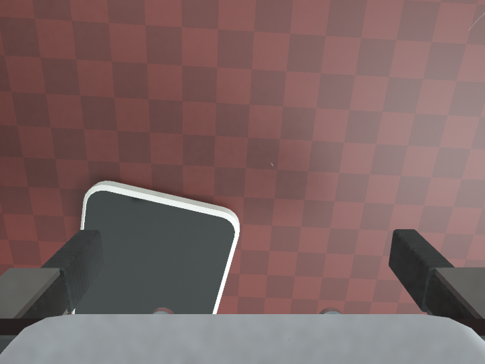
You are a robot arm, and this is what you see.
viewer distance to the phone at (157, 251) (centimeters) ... 15.9
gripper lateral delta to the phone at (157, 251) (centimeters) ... left by 4.1
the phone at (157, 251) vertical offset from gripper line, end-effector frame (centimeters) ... down by 1.9
